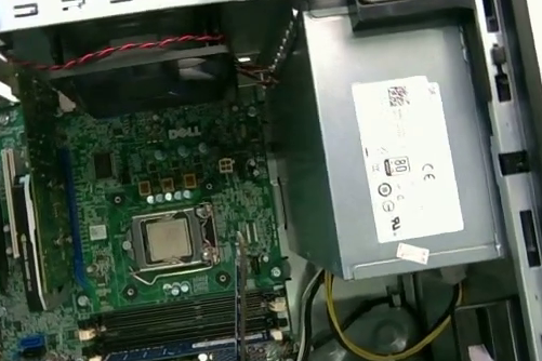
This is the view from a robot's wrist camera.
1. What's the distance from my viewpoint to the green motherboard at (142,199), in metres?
about 0.348 metres
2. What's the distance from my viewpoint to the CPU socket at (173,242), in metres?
about 0.341 metres
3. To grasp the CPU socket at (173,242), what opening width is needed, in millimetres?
about 50 millimetres
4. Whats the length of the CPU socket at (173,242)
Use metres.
about 0.070 metres
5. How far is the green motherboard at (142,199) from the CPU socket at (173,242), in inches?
about 1.7 inches
